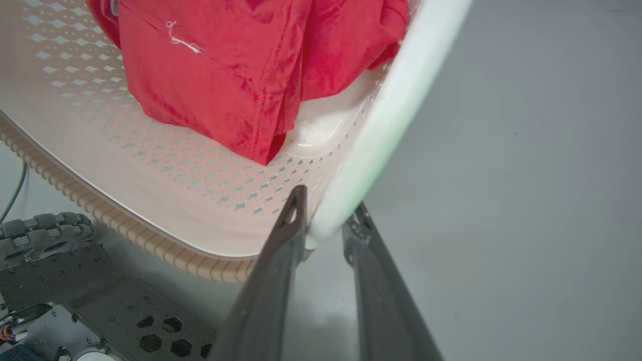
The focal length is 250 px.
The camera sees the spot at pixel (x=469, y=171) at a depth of 32.2 cm.
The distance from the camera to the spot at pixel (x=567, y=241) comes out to 30.2 cm.
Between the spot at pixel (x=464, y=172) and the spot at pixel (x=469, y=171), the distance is 0.7 cm.
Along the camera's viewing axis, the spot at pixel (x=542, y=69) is 30.6 cm out.
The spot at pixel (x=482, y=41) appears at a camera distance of 31.7 cm.
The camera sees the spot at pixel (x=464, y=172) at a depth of 32.4 cm.
